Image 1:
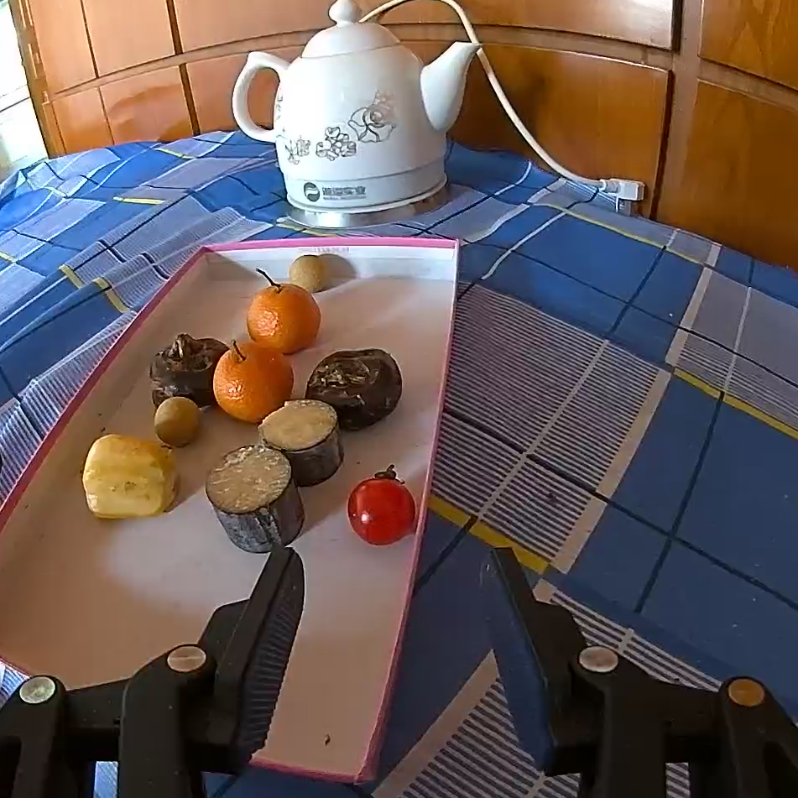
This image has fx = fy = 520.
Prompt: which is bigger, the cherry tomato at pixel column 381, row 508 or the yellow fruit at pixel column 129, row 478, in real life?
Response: The yellow fruit

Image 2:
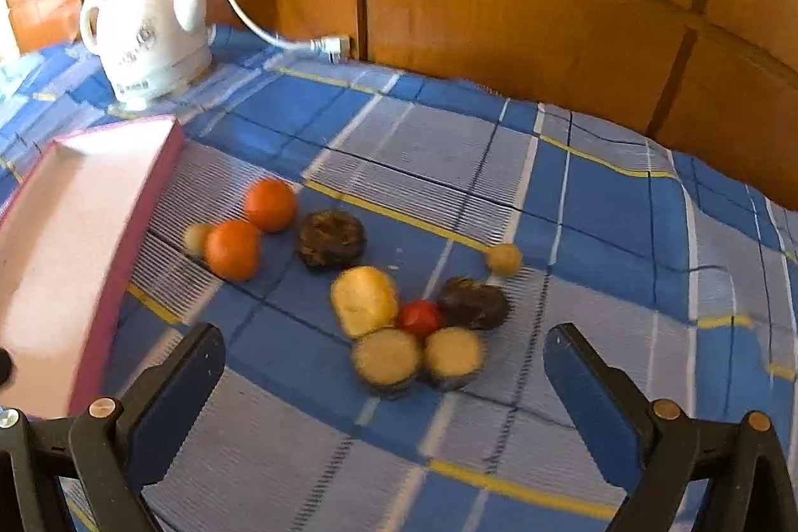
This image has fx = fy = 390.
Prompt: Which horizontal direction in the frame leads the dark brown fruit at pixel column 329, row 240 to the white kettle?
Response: Left

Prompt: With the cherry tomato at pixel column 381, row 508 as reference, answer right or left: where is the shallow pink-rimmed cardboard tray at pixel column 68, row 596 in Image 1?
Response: Left

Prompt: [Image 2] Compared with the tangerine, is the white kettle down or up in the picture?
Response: Up

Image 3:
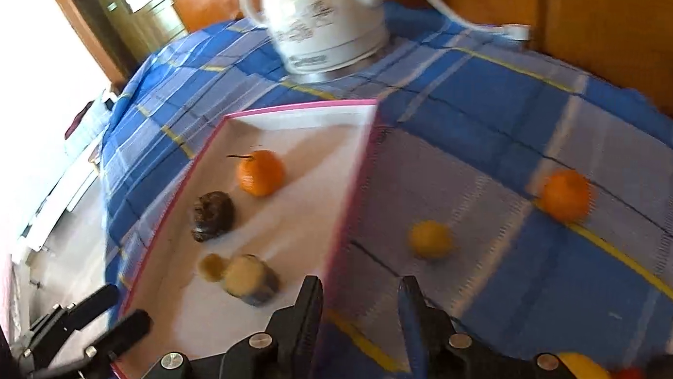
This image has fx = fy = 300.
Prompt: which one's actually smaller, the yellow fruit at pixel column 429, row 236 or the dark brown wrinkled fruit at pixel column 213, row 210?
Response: The yellow fruit

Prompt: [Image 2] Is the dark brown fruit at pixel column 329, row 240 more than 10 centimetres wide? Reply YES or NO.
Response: NO

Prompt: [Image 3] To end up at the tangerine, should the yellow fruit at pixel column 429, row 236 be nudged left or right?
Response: Right

